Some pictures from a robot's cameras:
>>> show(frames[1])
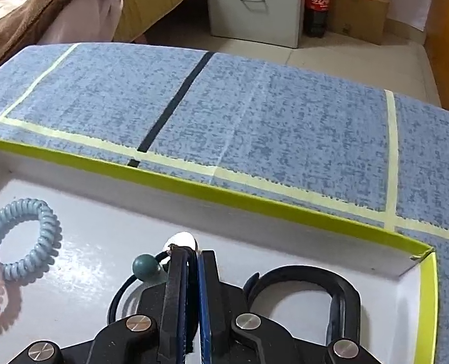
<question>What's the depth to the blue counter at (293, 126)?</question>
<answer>The camera's distance to the blue counter at (293, 126) comes out to 0.199 m.</answer>
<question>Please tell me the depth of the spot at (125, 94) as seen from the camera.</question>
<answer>The spot at (125, 94) appears at a camera distance of 0.229 m.</answer>
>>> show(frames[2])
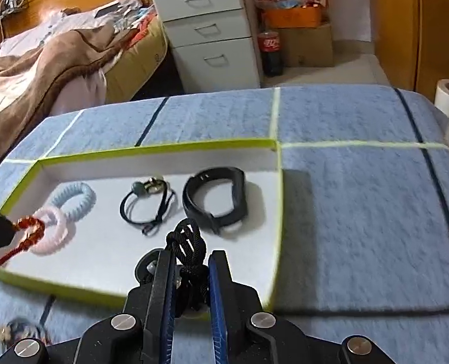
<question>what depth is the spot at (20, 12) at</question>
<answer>Judging by eye, the spot at (20, 12) is 1.677 m from the camera.</answer>
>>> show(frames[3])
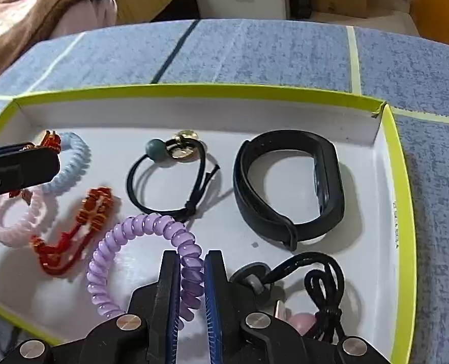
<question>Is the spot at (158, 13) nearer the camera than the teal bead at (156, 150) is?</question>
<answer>no</answer>
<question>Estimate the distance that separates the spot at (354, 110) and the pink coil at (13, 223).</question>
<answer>Straight-line distance, the spot at (354, 110) to the pink coil at (13, 223): 0.222 m.</answer>
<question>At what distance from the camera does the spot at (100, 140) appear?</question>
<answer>Relative to the camera, the spot at (100, 140) sits at a depth of 0.206 m.</answer>
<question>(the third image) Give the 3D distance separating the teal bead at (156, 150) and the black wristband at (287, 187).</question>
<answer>The black wristband at (287, 187) lies at a distance from the teal bead at (156, 150) of about 0.077 m.</answer>
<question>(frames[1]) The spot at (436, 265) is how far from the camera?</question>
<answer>The camera sees the spot at (436, 265) at a depth of 0.109 m.</answer>
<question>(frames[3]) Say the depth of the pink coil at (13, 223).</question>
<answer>The distance from the camera to the pink coil at (13, 223) is 0.173 m.</answer>
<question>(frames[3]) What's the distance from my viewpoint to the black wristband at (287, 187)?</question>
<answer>The black wristband at (287, 187) appears at a camera distance of 0.164 m.</answer>
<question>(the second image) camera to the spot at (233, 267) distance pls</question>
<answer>The spot at (233, 267) has a depth from the camera of 0.217 m.</answer>
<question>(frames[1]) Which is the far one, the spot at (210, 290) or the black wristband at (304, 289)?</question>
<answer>Ranking the spot at (210, 290) and the black wristband at (304, 289) by depth, the farther comes out as the black wristband at (304, 289).</answer>
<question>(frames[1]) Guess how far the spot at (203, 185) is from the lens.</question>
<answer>The camera is separated from the spot at (203, 185) by 0.136 m.</answer>
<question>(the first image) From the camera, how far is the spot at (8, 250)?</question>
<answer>The camera sees the spot at (8, 250) at a depth of 0.150 m.</answer>
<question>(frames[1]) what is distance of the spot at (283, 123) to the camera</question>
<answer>Measured from the camera, the spot at (283, 123) is 0.201 m away.</answer>
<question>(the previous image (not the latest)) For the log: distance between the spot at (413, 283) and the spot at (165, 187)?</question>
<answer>distance from the spot at (413, 283) to the spot at (165, 187) is roughly 0.217 m</answer>
